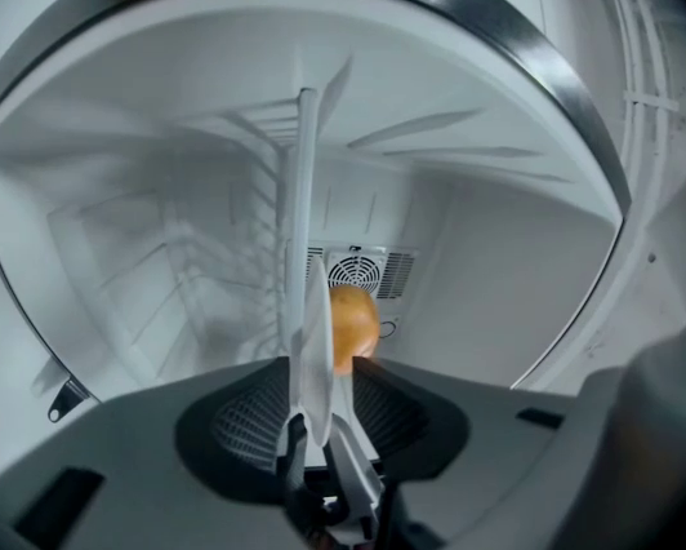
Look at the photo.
Quick one: depth of pixel (433, 292)? (Unit: centimetres) Just the number.
30.9
Does the camera see pixel (258, 301) from a shorter distance than pixel (230, 251)? True or false?
false
Which is nearer to the camera, would you say: the fan grille at (355, 273) or pixel (489, 332)?
pixel (489, 332)
What distance separates pixel (381, 221) from the camera? (Unit: centimetres) Just the number.
25.9
4 cm — is pixel (297, 260) closer than that to the camera? True or false?
false
